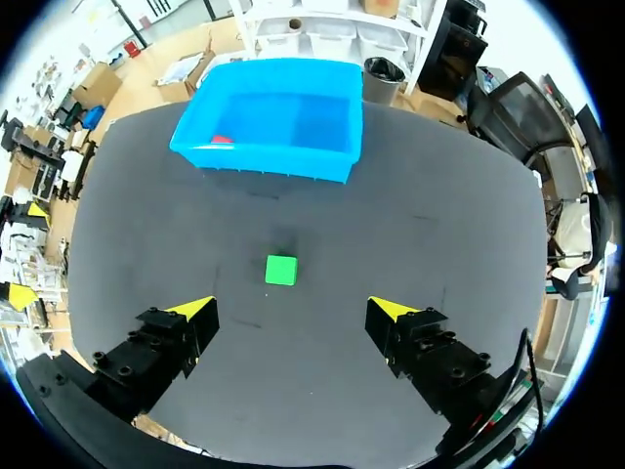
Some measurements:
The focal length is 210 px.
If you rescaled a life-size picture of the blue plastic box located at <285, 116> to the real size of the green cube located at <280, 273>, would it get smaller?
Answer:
Yes.
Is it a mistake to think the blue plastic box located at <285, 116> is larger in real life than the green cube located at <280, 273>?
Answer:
No.
